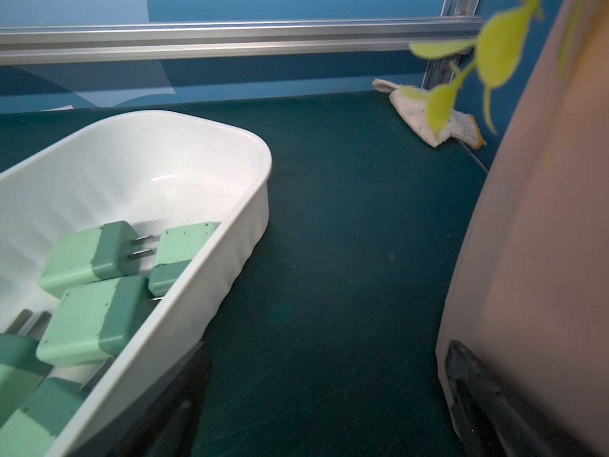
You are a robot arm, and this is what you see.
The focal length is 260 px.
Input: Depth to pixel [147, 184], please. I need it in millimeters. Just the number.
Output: 264
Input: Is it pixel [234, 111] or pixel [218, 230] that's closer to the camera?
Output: pixel [218, 230]
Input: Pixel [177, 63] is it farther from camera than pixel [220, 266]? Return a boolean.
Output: True
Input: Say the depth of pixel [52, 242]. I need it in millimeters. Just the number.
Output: 214
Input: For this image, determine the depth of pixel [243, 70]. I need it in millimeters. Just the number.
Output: 370
